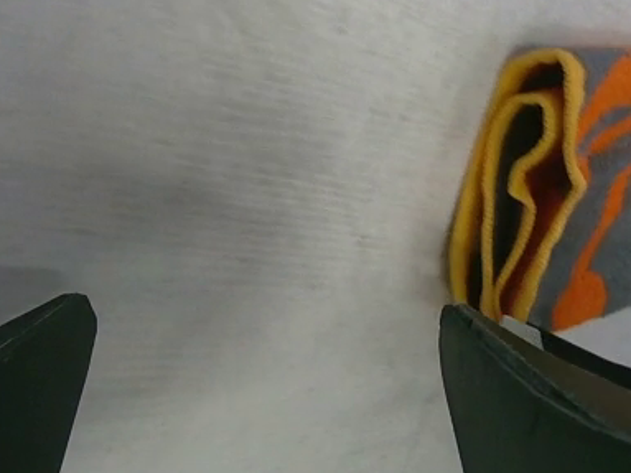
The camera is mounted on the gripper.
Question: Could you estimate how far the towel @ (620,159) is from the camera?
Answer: That's 260mm.

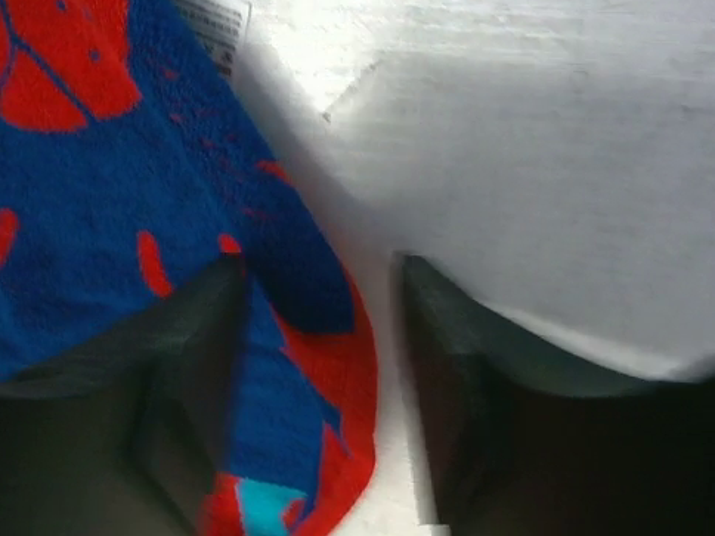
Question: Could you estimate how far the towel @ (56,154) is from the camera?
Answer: That's 173mm.

